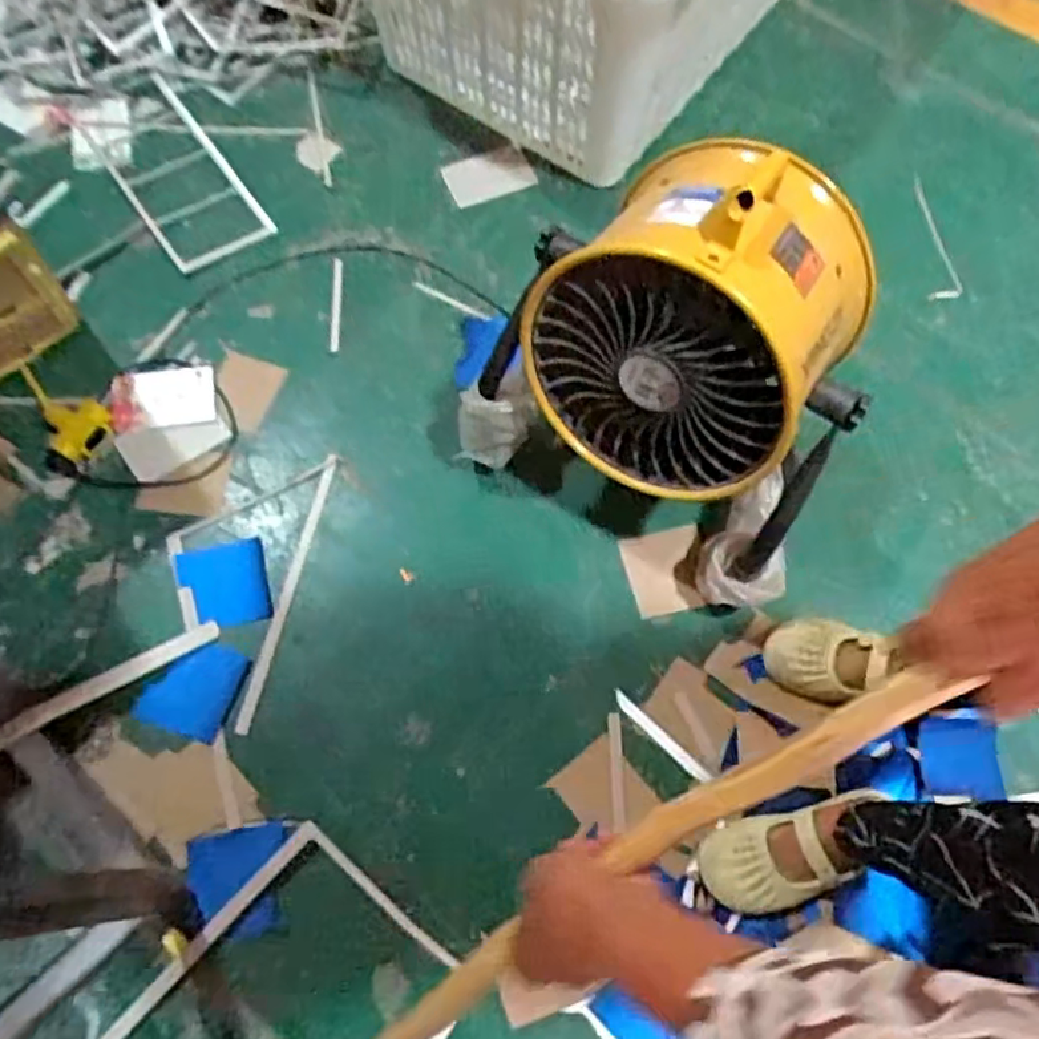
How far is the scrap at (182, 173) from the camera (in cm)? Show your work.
Edge pixels: (151, 74), (273, 236)
True span ~ 32.3 cm
Apparent span = sqrt((273 - 151)**2 + (236 - 74)**2) = 203 px
Focal length ~ 850 px
Distance from the camera = focal length * true span / apparent span = 850 * 32.3 / 203 = 135.2 cm
